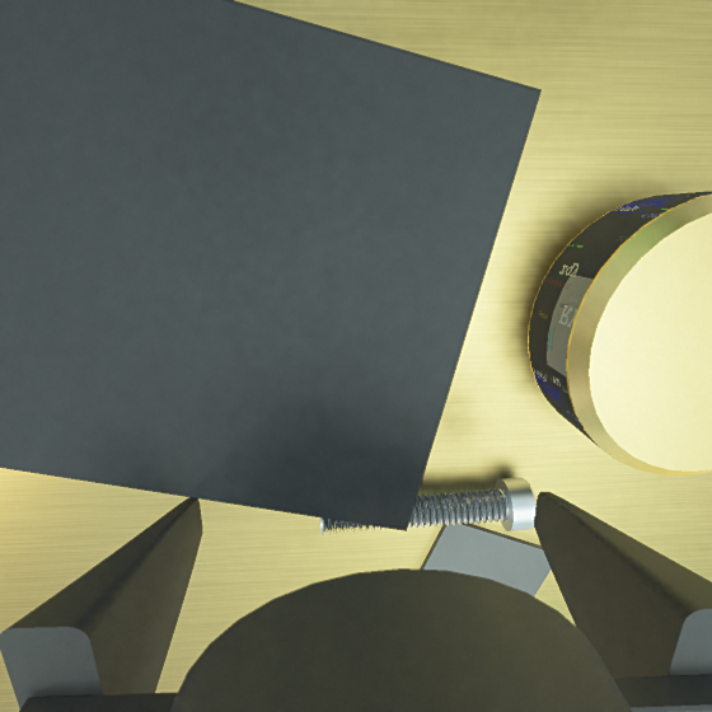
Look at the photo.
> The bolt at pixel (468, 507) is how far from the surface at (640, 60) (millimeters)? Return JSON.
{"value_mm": 153}
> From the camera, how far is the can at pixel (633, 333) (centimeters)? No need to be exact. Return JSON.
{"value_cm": 12}
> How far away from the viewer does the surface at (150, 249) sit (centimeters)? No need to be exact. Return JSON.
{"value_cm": 10}
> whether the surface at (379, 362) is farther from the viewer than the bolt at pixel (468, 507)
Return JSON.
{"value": false}
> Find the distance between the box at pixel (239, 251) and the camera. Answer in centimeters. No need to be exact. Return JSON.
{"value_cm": 10}
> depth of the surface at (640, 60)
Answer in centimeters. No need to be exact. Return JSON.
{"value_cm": 13}
